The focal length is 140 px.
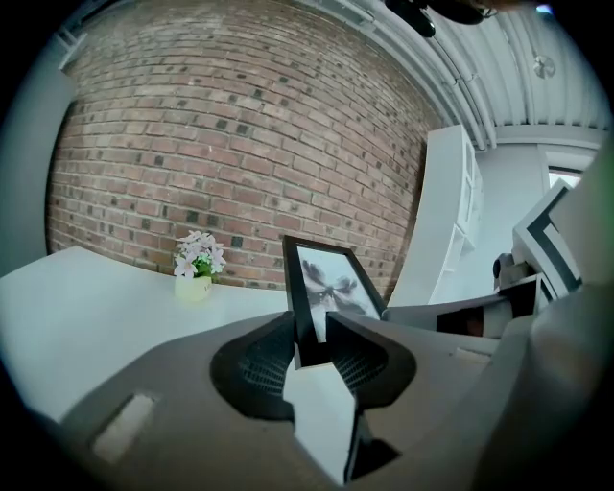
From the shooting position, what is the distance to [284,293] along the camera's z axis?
566mm

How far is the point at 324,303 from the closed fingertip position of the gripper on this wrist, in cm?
1.8

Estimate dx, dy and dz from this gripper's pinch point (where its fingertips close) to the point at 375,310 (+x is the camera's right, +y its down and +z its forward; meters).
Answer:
(0.062, 0.017, 0.027)

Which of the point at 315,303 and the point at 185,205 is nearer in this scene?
the point at 315,303

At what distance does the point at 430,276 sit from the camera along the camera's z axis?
2.144 feet

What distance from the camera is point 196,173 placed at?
39.9cm

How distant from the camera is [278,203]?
0.53m

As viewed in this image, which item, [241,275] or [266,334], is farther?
[241,275]

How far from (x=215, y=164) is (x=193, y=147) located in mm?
109

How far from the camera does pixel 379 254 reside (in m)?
0.80

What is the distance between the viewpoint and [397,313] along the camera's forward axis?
0.11 metres

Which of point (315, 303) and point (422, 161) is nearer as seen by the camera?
point (315, 303)

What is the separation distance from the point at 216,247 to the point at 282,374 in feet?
1.36

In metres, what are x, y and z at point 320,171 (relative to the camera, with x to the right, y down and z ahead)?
(0.049, -0.297, 0.564)

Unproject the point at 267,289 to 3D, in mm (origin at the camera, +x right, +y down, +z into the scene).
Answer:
(-179, 199, 593)

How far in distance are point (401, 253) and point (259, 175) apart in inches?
37.75

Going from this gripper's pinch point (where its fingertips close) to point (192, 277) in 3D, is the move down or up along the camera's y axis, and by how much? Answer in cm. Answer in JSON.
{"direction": "down", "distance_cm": 3.7}

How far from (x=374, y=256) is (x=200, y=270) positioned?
0.81 metres

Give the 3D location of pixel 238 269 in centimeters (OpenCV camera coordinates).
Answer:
(-27.6, 10.6, 53.1)

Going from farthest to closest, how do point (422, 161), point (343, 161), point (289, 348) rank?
point (422, 161)
point (343, 161)
point (289, 348)

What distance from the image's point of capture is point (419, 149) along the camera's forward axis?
76.9 cm

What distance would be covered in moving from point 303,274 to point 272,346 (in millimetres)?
77

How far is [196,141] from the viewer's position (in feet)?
1.21

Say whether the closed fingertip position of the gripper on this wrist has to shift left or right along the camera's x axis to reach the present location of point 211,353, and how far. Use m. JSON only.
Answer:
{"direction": "left", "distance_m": 0.047}

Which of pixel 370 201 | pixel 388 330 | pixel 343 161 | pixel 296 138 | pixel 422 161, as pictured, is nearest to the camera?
pixel 388 330

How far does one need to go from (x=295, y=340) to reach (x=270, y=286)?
0.53 meters

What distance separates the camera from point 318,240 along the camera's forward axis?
631mm
